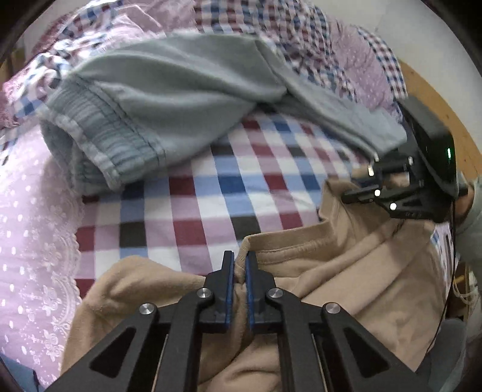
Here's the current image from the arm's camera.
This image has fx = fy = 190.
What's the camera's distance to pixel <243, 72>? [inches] Around 8.1 inches
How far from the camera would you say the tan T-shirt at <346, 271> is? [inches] Around 5.4 inches
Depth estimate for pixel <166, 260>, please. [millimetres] Around 133 millimetres
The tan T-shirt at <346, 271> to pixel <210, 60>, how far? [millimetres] Around 288 millimetres
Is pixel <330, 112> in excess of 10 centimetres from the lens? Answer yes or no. Yes
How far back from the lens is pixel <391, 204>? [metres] Around 0.165 metres
